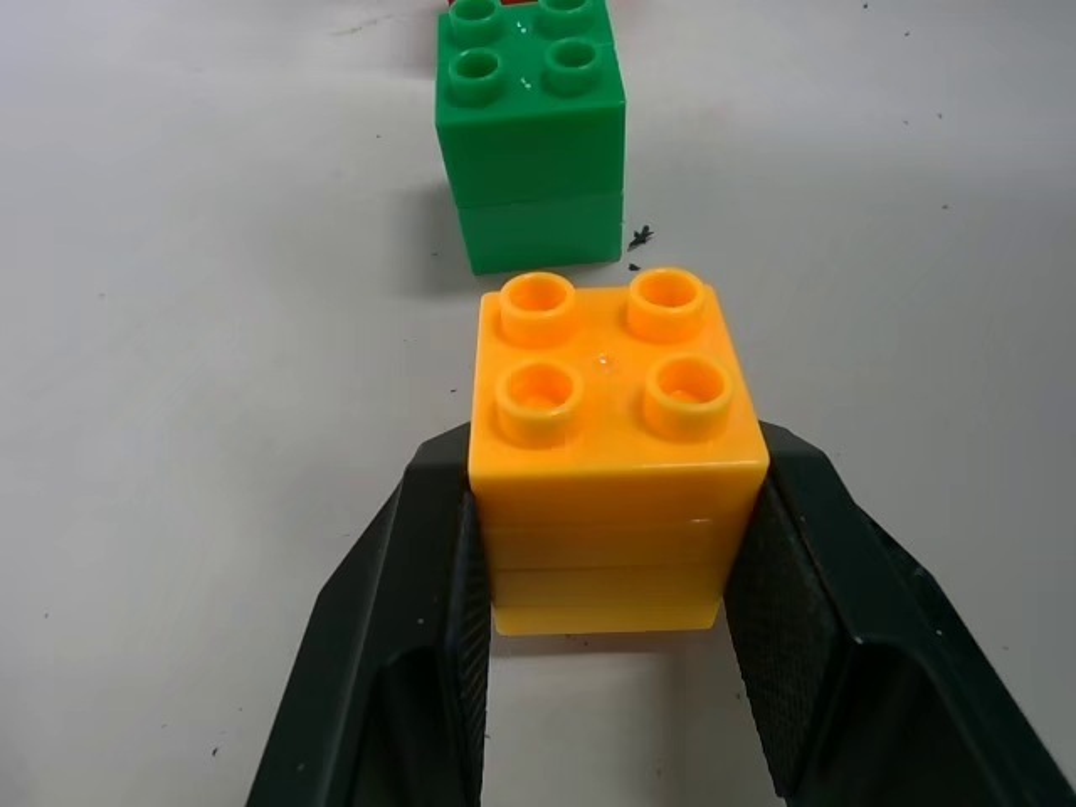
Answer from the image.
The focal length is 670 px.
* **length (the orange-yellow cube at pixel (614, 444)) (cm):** 5
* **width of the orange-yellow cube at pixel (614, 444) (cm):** 3
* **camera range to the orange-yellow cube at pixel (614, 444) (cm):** 7
